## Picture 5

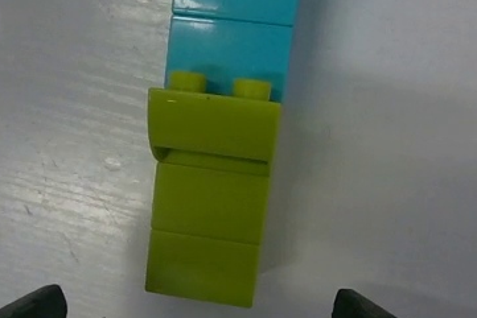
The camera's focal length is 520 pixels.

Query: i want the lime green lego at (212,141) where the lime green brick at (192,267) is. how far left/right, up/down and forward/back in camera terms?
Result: Left: 0.6 centimetres, down: 3.2 centimetres, forward: 1.7 centimetres
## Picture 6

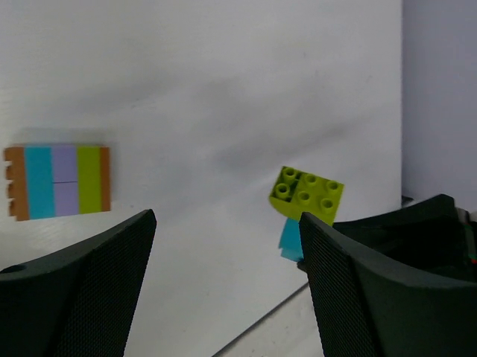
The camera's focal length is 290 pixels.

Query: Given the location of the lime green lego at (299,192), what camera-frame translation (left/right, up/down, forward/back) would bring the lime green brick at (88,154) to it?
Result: Right: 18.2 centimetres, down: 3.3 centimetres, back: 6.4 centimetres
